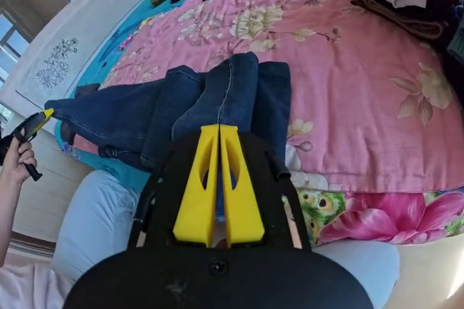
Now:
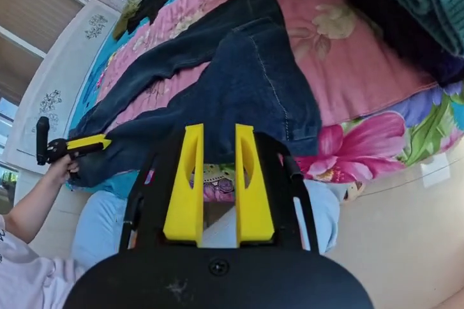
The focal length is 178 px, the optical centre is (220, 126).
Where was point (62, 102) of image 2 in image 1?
[77, 53]
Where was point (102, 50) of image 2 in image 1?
[135, 11]
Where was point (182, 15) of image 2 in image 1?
[251, 2]
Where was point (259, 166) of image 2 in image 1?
moved
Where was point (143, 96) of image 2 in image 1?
hidden
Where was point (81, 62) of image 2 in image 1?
[108, 18]
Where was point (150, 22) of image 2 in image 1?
out of view
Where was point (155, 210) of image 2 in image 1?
on the gripper
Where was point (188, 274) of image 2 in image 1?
on the gripper
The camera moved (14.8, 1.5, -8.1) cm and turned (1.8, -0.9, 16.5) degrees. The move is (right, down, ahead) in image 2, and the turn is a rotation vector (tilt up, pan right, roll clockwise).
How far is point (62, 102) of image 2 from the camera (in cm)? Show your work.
Match in image 1: (77, 53)
Lens distortion: too large to triangulate
Depth by eye ≈ 118.0 cm
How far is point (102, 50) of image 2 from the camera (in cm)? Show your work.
Match in image 1: (135, 11)
Lens distortion: too large to triangulate
Depth by eye ≈ 151.1 cm
